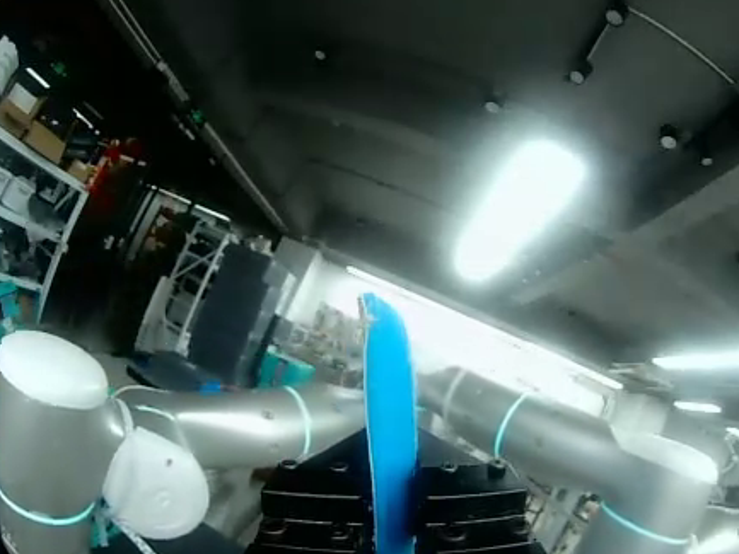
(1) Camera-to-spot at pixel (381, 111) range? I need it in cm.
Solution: around 301cm
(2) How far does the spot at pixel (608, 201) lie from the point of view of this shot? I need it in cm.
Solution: around 250cm
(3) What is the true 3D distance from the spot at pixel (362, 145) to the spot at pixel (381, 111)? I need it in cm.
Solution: around 70cm
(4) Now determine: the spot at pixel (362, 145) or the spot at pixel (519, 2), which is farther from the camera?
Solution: the spot at pixel (362, 145)
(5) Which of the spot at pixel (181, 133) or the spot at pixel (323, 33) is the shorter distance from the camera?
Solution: the spot at pixel (323, 33)
